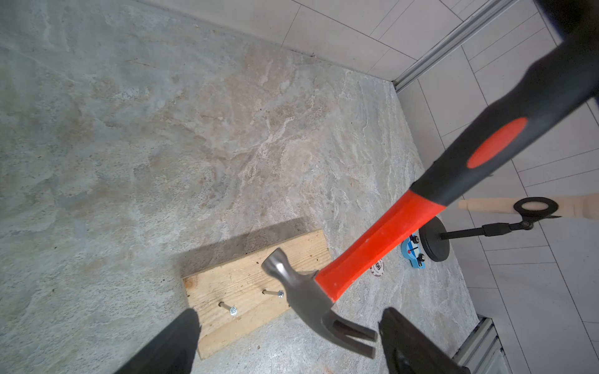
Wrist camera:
- the nail at (231, 309) depth from viewpoint: 0.212 meters
- the wood block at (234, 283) L/R of the fingertips: left
- the nail at (231, 309) lateral displacement from the jaws: 0.059 meters to the left
- the wood block range from camera: 0.239 meters
